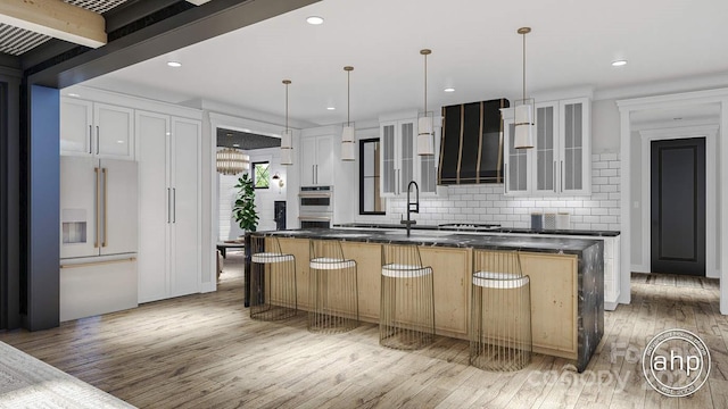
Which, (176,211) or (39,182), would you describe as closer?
(39,182)

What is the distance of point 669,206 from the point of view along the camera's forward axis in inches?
317

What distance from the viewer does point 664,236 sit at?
8.11 meters

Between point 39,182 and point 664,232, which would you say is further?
point 664,232

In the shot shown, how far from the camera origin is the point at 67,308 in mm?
4777

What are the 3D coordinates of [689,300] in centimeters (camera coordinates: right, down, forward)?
(416, 123, 588)

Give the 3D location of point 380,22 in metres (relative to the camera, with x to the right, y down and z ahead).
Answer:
(0.13, -1.45, 3.66)

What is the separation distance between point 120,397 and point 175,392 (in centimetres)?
33

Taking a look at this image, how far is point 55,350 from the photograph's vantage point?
3855 mm

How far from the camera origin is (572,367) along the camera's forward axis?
3.46 metres

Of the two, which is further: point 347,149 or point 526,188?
point 526,188

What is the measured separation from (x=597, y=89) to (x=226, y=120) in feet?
16.4

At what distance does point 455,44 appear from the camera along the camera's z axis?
419 cm

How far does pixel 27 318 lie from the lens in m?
4.43

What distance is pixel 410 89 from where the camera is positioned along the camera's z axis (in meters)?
5.82

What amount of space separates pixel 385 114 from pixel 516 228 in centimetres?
274

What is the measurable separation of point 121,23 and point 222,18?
1093 millimetres

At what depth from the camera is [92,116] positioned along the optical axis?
202 inches

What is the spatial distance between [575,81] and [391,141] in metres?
2.85

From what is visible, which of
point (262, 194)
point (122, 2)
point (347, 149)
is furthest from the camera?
point (262, 194)

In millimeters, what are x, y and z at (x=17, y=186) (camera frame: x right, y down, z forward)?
(-3343, -170, 4441)

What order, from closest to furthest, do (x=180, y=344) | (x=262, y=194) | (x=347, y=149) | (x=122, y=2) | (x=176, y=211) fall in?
(x=122, y=2) < (x=180, y=344) < (x=347, y=149) < (x=176, y=211) < (x=262, y=194)

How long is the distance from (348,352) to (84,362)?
2.04 m
